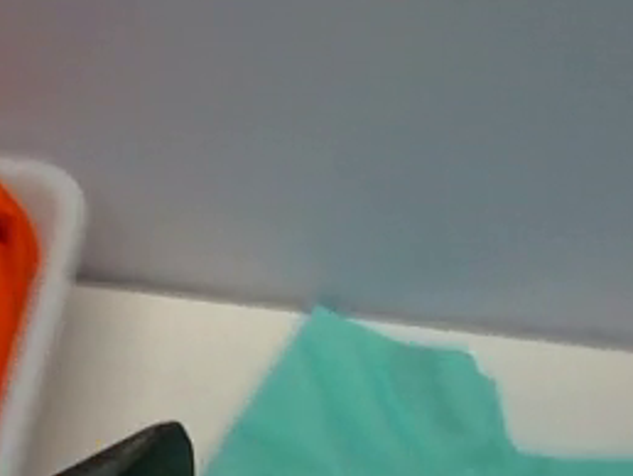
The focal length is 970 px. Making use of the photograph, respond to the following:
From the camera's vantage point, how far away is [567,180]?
0.542 meters

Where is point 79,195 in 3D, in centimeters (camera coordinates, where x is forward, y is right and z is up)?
(55.6, -12.5, 2.2)

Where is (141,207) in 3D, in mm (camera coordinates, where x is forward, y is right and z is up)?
(602, -101, 17)

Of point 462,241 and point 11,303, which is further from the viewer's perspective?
point 462,241

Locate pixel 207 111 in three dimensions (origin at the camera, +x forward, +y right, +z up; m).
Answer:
(0.538, -0.055, 0.066)

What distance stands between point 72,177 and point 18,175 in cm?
2.7

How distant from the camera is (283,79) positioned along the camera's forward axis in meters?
0.515

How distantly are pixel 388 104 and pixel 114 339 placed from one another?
0.769ft

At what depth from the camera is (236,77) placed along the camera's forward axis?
0.518m

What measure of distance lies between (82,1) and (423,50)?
0.538 feet

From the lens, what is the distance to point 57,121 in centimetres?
55.7

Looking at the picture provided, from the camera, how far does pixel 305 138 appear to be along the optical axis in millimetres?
545

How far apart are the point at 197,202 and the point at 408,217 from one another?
0.124 metres

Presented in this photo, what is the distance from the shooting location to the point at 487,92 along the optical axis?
0.503 meters

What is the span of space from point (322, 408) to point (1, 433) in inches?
8.03

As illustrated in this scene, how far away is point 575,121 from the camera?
0.511 meters

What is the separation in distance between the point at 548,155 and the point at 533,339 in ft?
0.536

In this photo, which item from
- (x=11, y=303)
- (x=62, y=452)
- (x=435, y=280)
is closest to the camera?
(x=11, y=303)

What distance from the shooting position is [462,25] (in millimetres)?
475

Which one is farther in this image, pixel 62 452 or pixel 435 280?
pixel 435 280

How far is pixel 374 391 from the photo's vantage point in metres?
0.604

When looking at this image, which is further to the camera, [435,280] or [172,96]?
[435,280]

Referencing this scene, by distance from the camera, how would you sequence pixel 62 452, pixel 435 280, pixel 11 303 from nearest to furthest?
pixel 11 303
pixel 62 452
pixel 435 280
